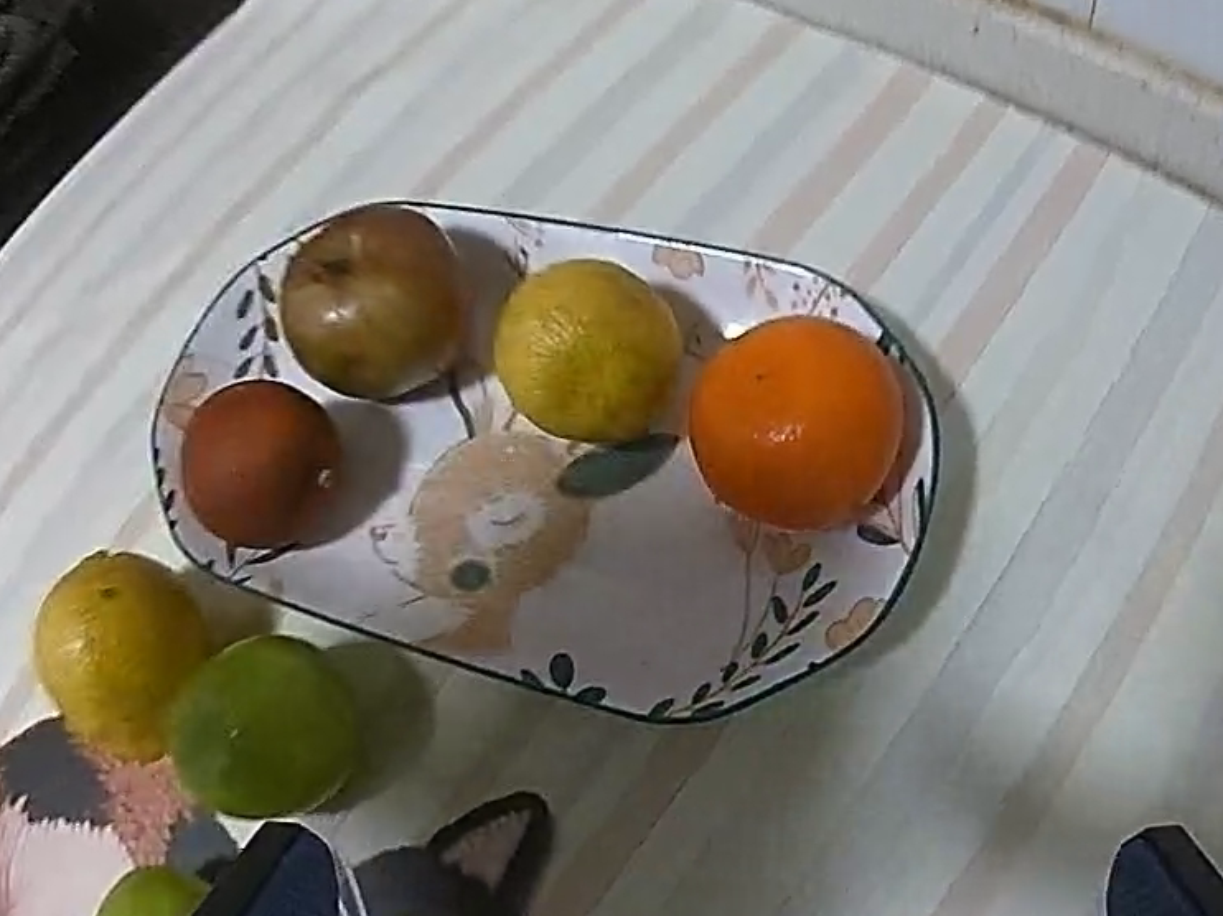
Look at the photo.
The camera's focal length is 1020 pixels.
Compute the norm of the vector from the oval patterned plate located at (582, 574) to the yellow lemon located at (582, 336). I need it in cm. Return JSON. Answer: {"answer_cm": 7.4}
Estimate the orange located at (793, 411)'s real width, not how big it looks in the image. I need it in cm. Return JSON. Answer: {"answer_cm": 5.9}
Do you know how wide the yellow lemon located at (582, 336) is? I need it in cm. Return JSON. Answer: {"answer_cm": 5.5}
